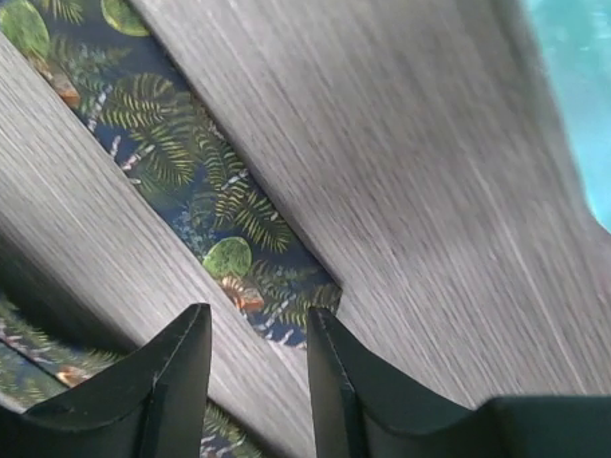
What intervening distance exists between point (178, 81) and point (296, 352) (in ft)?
0.349

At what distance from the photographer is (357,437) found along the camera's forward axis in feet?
0.227

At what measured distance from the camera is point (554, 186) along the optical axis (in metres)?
0.166

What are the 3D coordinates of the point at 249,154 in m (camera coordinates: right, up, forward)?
(-0.018, 0.023, 0.164)

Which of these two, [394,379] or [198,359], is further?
[198,359]

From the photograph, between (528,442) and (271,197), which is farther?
(271,197)

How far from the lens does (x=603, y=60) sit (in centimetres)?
13.9

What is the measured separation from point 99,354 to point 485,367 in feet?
0.479

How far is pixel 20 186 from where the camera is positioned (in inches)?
6.75

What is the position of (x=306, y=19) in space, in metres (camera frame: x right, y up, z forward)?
(0.000, 0.057, 0.147)

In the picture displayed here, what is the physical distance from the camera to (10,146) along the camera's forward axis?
16.5 centimetres

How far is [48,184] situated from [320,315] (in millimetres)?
104

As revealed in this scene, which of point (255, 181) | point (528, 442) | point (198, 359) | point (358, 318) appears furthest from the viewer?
point (358, 318)

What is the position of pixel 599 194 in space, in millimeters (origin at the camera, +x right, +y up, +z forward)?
(86, 10, 160)

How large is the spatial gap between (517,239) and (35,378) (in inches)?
7.30

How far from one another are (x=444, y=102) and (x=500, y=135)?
0.065 feet

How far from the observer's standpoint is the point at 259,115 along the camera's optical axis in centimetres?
15.9

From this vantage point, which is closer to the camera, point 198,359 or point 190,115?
point 198,359

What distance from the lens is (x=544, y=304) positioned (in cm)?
18.5

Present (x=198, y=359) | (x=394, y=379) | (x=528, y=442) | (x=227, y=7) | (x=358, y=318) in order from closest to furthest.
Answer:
(x=528, y=442)
(x=394, y=379)
(x=198, y=359)
(x=227, y=7)
(x=358, y=318)

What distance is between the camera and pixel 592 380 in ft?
0.651

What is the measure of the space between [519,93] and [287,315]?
103 millimetres

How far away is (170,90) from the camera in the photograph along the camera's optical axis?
0.512 feet
